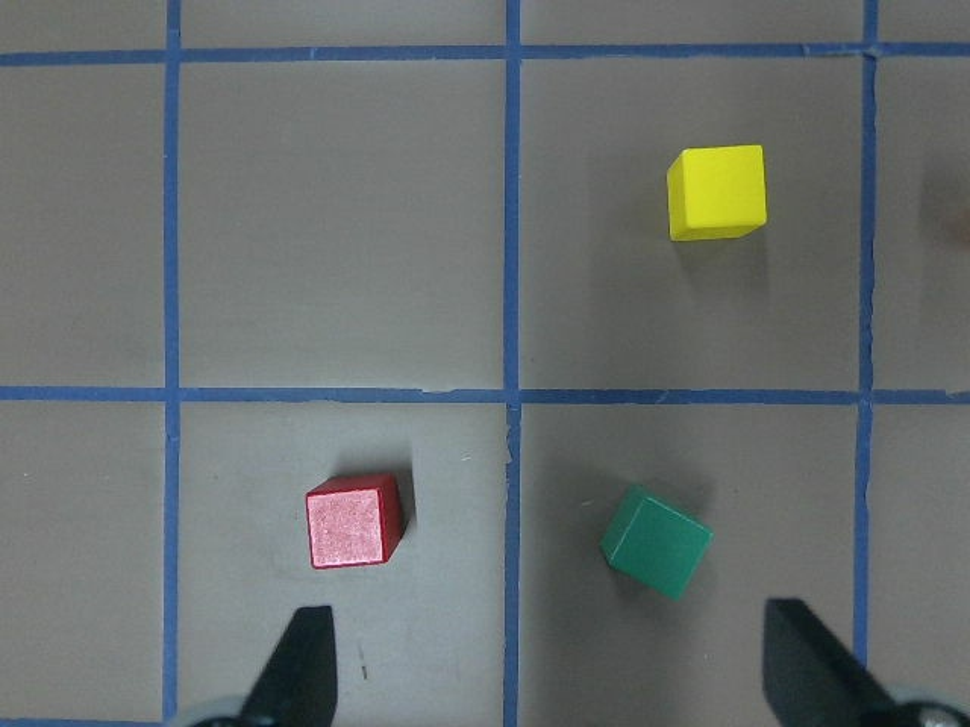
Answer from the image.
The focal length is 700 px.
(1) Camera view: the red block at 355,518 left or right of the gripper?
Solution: left
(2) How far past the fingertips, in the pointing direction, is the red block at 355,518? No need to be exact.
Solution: 11 inches
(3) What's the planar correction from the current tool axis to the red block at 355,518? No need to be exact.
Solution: left by 4 inches / down by 3 inches
